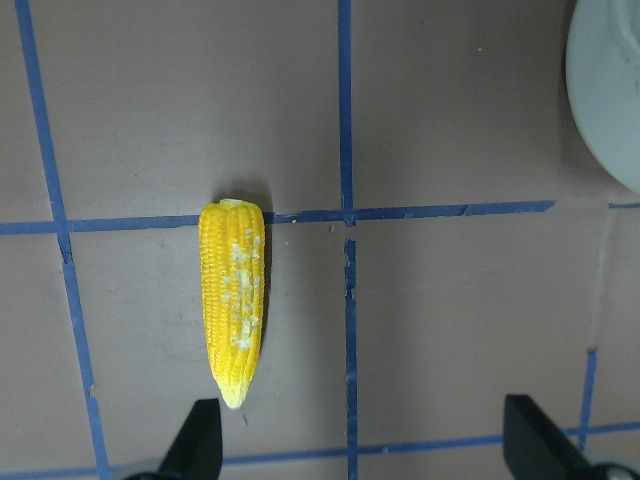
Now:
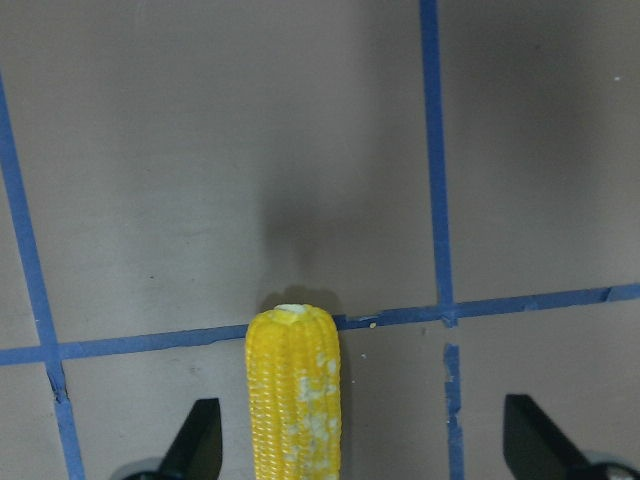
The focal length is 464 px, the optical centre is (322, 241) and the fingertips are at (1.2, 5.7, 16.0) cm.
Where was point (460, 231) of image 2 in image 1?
[360, 156]
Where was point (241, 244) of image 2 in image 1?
[200, 155]
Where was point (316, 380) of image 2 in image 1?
[244, 248]
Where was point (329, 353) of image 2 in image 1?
[255, 231]
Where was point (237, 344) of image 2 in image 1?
[195, 227]
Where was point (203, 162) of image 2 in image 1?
[176, 92]
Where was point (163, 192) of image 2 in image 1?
[146, 113]
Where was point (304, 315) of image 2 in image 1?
[239, 204]
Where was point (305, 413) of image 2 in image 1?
[235, 270]
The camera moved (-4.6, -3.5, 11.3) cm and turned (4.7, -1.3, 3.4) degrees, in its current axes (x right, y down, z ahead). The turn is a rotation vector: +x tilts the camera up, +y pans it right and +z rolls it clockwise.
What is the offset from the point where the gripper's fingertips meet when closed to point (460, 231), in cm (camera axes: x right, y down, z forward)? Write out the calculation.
Match in image 1: (360, 156)
Lens distortion: small
Corrected for the turn = (360, 156) rotated by (-4.7, 1.3, -3.4) degrees = (366, 192)
Disparity in x = 366 - 460 = -94 px
Pixels from centre = 366 - 322 = 44 px
Depth = (focal length × move right - pixels from centre × move ahead) / disparity = (464 × (-4.6) - 44 × 11.3) / (-94) = (-2134.4 - 497.2) / (-94) = -2631.6 / (-94) = 28.0 cm
Right of the camera = (x - centre x) × depth / focal length = (460 - 322) × 28.0 / 464 = 8.3 cm
Down from the camera = (y - centre y) × depth / focal length = (231 - 241) × 28.0 / 464 = -0.6 cm
Offset = (right, down, depth) - fingertips = (8.3, -0.6, 28.0) - (1.2, 5.7, 16.0) = (7.1, -6.3, 12.0) cm
Between the fingers? no
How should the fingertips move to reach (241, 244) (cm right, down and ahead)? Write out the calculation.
Match in image 1: (200, 155)
Lens distortion: small
Corrected for the turn = (200, 155) rotated by (-4.7, 1.3, -3.4) degrees = (209, 201)
Disparity in y = 201 - 244 = -43 px
Pixels from centre = 201 - 241 = -40 px
Depth = (focal length × move down - pixels from centre × move ahead) / disparity = (464 × (-3.5) - (-40) × 11.3) / (-43) = (-1624 - (-452)) / (-43) = -1172 / (-43) = 27.3 cm
Right of the camera = (x - centre x) × depth / focal length = (241 - 322) × 27.3 / 464 = -4.8 cm
Down from the camera = (y - centre y) × depth / focal length = (244 - 241) × 27.3 / 464 = 0.2 cm
Offset = (right, down, depth) - fingertips = (-4.8, 0.2, 27.3) - (1.2, 5.7, 16.0) = (-6.0, -5.5, 11.3) cm
Between the fingers? no
